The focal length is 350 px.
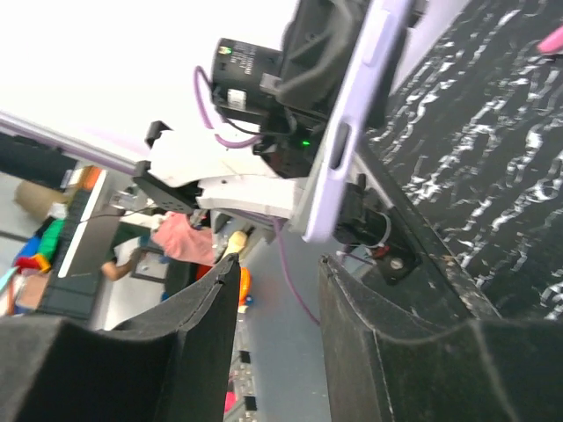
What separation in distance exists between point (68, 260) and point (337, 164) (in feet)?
3.00

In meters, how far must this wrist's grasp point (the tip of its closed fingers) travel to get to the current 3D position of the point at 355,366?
0.08

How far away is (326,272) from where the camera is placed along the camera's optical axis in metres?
0.12

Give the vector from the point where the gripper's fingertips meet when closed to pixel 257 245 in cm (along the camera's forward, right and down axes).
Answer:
(85.0, -7.0, 7.0)

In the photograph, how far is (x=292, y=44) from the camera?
0.660ft

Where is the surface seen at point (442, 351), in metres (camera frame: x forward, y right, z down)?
(0.041, 0.019, 0.016)

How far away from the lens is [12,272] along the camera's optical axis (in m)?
2.15

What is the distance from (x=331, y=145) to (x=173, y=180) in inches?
14.68

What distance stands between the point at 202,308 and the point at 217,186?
1.456ft

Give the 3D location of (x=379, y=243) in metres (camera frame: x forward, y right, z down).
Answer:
(0.585, 0.166, 0.050)

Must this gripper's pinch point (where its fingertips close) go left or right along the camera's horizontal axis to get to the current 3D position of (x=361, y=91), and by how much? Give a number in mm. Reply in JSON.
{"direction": "right", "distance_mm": 31}

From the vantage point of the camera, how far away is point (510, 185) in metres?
0.45

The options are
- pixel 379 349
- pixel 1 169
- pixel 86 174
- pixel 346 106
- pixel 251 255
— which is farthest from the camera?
pixel 86 174

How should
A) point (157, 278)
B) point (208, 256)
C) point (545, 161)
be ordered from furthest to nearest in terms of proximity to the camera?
point (157, 278) → point (208, 256) → point (545, 161)

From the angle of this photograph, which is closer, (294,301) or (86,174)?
(294,301)

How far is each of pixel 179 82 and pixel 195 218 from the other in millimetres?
819

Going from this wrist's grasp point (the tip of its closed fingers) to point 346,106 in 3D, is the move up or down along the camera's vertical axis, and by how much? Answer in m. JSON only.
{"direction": "up", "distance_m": 0.060}

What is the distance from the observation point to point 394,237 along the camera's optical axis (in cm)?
58.1

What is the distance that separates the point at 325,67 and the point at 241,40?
0.57 m

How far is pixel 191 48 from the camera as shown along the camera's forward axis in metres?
0.64

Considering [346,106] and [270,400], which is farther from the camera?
[270,400]

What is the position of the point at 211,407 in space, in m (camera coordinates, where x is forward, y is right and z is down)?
(0.088, -0.018, 0.049)

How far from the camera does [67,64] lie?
623 millimetres

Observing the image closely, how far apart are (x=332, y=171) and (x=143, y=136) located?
2.257ft

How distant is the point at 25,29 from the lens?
0.58 m

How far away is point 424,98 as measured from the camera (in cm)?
63.8

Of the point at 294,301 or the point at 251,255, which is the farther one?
the point at 251,255
